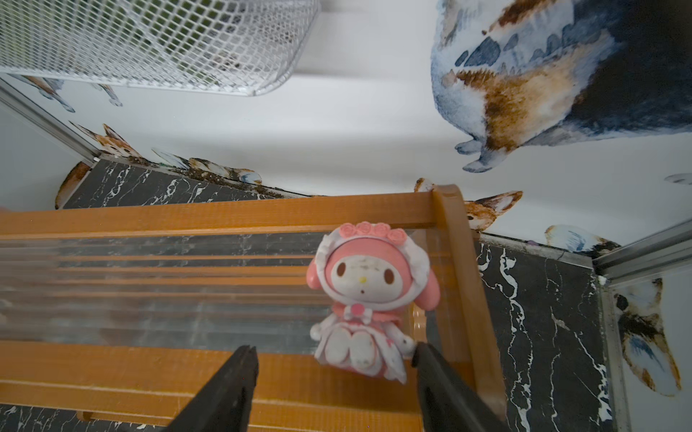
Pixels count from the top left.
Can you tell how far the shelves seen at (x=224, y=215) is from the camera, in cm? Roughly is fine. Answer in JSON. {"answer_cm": 16}
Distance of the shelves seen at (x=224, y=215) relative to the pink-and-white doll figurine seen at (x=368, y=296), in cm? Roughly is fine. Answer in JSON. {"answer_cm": 11}
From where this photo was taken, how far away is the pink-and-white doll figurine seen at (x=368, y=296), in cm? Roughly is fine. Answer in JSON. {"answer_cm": 10}
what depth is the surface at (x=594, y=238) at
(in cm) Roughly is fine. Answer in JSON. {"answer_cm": 37}
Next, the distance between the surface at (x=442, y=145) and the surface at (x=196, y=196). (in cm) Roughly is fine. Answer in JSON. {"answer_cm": 51}
